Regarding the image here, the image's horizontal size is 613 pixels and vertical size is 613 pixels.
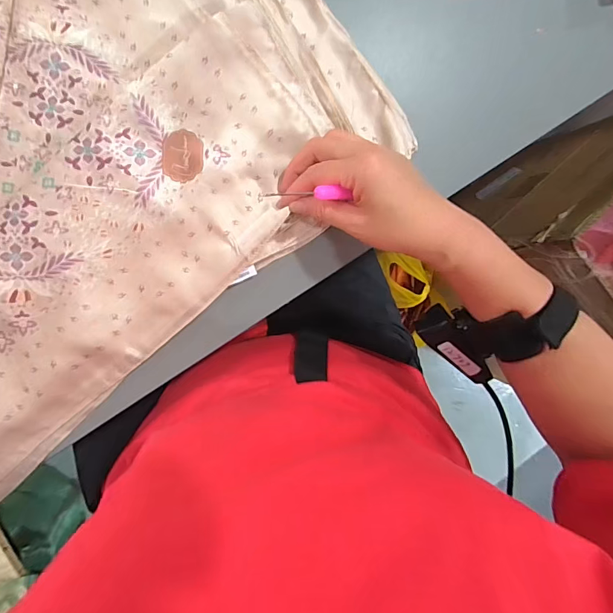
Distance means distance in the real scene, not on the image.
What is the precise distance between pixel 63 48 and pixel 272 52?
176 millimetres

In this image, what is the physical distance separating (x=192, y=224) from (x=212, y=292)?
61 millimetres

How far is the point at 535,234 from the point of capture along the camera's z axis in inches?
23.74

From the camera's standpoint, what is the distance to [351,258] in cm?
37.8

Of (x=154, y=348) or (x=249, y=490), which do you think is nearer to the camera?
(x=249, y=490)

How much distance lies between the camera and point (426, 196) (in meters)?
0.292

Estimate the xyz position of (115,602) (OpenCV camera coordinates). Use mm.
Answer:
(-81, 121, 181)

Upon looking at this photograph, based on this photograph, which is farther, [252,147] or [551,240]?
[551,240]

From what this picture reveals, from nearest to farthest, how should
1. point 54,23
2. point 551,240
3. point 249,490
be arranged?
point 249,490
point 54,23
point 551,240

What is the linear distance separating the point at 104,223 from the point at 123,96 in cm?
10.2

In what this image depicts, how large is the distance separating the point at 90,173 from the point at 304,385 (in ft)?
0.826

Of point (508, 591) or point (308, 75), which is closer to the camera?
point (508, 591)

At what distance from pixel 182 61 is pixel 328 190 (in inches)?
6.30

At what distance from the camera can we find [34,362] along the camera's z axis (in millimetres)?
322

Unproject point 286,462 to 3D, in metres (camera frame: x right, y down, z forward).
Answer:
(-0.013, 0.088, 0.248)

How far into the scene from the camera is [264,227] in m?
0.334

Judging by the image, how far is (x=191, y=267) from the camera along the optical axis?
1.101ft

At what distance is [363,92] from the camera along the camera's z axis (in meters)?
0.351

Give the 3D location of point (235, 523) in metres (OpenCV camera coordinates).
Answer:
(-0.037, 0.104, 0.213)

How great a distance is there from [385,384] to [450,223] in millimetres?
181

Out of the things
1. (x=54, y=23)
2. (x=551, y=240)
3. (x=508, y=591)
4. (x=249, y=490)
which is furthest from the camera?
(x=551, y=240)

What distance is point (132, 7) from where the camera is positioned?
29.7 centimetres

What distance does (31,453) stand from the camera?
34.3 centimetres
